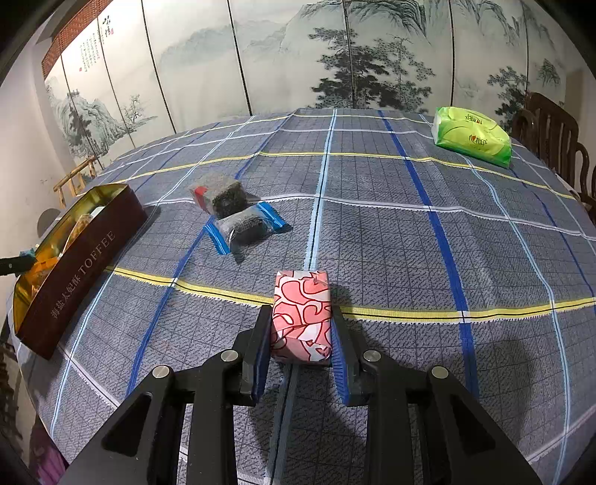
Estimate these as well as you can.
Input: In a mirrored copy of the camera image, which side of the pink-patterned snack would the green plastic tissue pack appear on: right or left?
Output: left
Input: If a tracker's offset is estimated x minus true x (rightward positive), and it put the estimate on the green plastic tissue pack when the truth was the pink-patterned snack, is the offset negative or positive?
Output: positive
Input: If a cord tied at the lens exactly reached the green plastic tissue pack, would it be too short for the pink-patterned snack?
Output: no
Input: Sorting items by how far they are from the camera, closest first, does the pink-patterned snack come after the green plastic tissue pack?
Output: no
